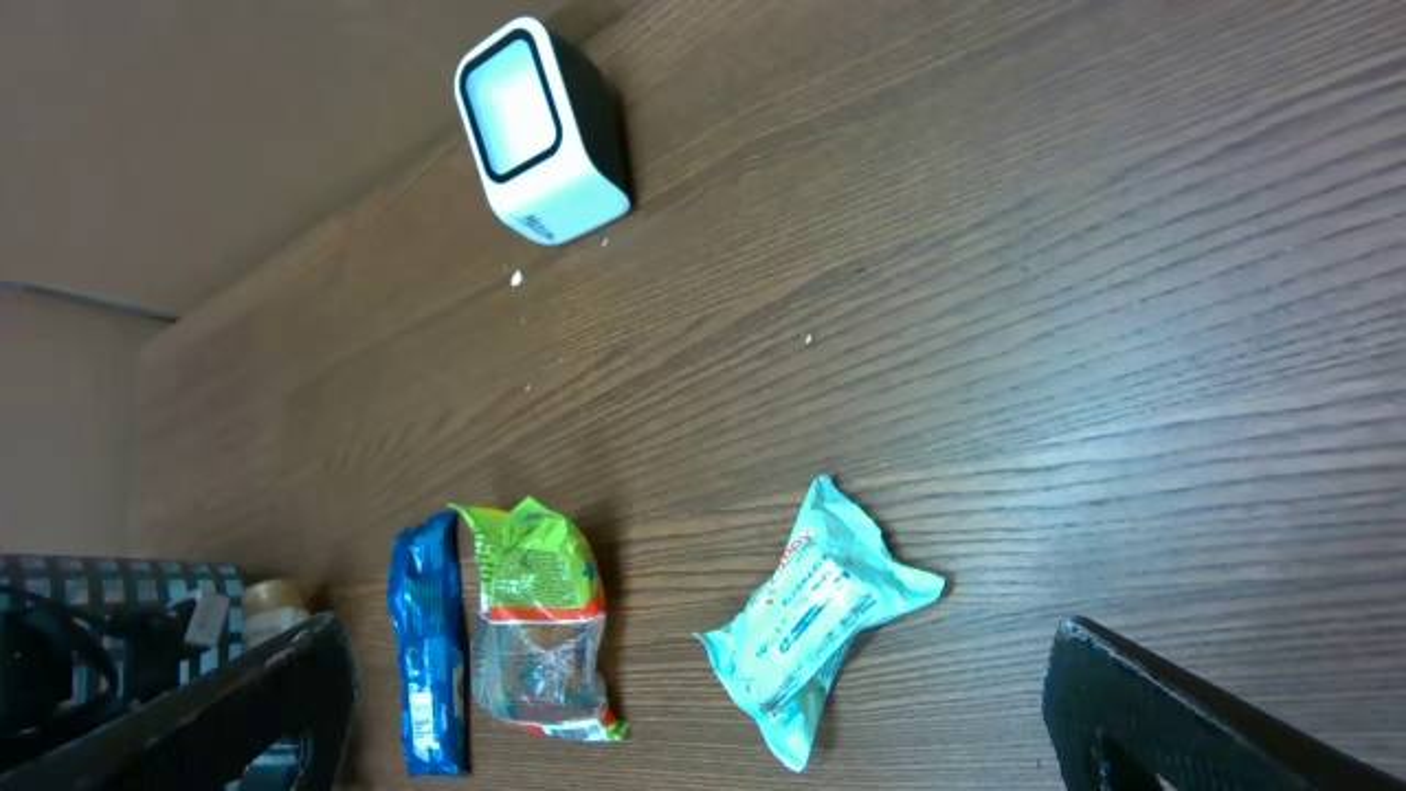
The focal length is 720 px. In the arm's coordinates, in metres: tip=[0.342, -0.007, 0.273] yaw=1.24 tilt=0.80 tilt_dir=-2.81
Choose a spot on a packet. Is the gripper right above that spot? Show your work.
Packet: at (842, 589)
Going straight down, the gripper lands at: (1023, 555)
Offset right in the image ≈ -0.075 m
Offset up in the image ≈ -0.016 m
Image right, in the arm's axes = (cos(yaw), sin(yaw)) = (cos(1.24), sin(1.24)) = (0.325, 0.946)
Image up, in the arm's axes = (-sin(yaw), cos(yaw)) = (-0.946, 0.325)
Move = offset right × image right + offset up × image up = -0.075 × (0.325, 0.946) + (-0.016) × (-0.946, 0.325) = (-0.009, -0.076) m
Target = tip + move = (0.342, -0.007) + (-0.009, -0.076) = (0.333, -0.083) m
Length of the move = √((-0.009)² + (-0.076)²) = 0.077 m
Lined up (within 0.02 m)? 0.077 ≥ 0.02, so no
